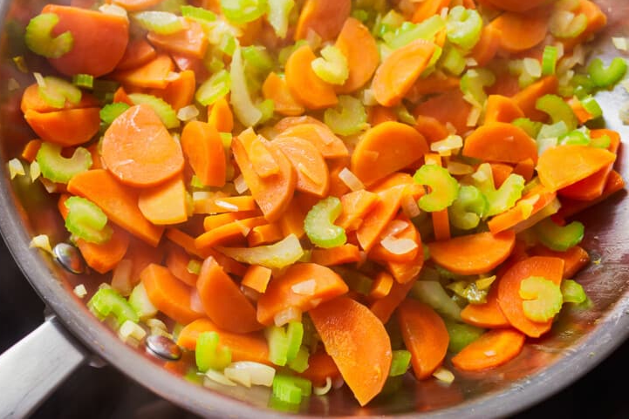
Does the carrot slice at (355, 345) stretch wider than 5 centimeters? Nope.
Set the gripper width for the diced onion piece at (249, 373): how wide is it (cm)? Roughly 0.9 centimeters.
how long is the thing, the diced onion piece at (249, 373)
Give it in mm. Roughly 17 millimeters.
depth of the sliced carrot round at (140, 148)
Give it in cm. Roughly 34.9 centimeters.
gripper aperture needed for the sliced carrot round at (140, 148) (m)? Roughly 0.029 meters.
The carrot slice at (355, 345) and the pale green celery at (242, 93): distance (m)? Roughly 0.104 meters.
